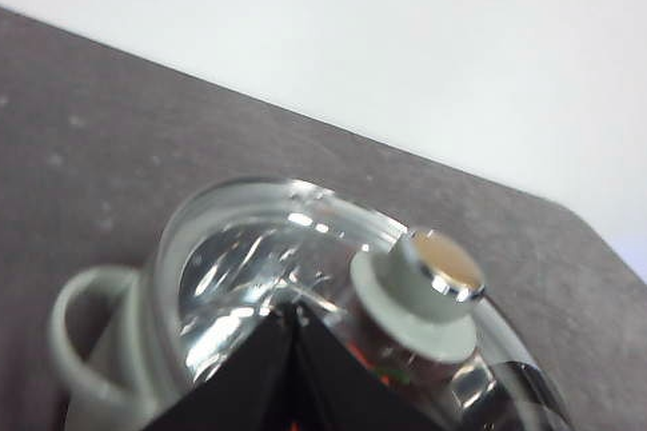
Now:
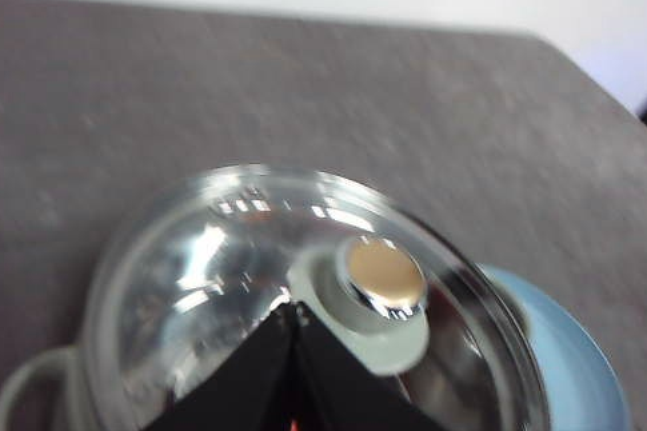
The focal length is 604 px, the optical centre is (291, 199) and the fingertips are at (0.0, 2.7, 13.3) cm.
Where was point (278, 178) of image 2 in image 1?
[338, 206]
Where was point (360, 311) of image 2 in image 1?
[421, 285]
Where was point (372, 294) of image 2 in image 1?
[436, 270]
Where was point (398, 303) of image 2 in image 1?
[458, 284]
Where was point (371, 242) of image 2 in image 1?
[436, 236]
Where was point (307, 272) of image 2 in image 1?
[369, 262]
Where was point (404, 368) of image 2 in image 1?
[449, 359]
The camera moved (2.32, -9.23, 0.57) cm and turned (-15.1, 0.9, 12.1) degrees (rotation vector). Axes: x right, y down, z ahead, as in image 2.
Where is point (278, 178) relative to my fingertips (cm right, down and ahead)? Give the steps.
Match in image 1: (338, 206)
Lens distortion: small
Without the rotation = (338, 206) rotated by (15.1, -0.9, -12.1) degrees = (313, 35)
Disparity in y = 35 - 178 = -143 px
Pixels from centre = 35 - 199 = -164 px
Depth = (focal length * move down - pixels from centre * move ahead) / disparity = (604 * (-9.23) - (-164) * 0.57) / (-143) = (-5574.92 - (-93.48)) / (-143) = -5481.44 / (-143) = 38.3 cm
Right of the camera = (x - centre x) * depth / focal length = (278 - 291) * 38.3 / 604 = -0.8 cm
Down from the camera = (y - centre y) * depth / focal length = (178 - 199) * 38.3 / 604 = -1.3 cm
From the fingertips = (right, down, depth) - fingertips = (-0.8, -1.3, 38.3) - (0.0, 2.7, 13.3) = (-0.8, -4.0, 25.0) cm
Between the fingers? no
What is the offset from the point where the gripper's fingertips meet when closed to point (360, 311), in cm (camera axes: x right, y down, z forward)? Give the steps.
Match in image 1: (421, 285)
Lens distortion: small
Without the rotation = (421, 285) rotated by (15.1, -0.9, -12.1) degrees = (410, 98)
Disparity in y = 98 - 311 = -213 px
Pixels from centre = 98 - 199 = -101 px
Depth = (focal length * move down - pixels from centre * move ahead) / disparity = (604 * (-9.23) - (-101) * 0.57) / (-213) = (-5574.92 - (-57.57)) / (-213) = -5517.35 / (-213) = 25.9 cm
Right of the camera = (x - centre x) * depth / focal length = (360 - 291) * 25.9 / 604 = 3.0 cm
Down from the camera = (y - centre y) * depth / focal length = (311 - 199) * 25.9 / 604 = 4.8 cm
From the fingertips = (right, down, depth) - fingertips = (3.0, 4.8, 25.9) - (0.0, 2.7, 13.3) = (3.0, 2.1, 12.6) cm
Between the fingers? no
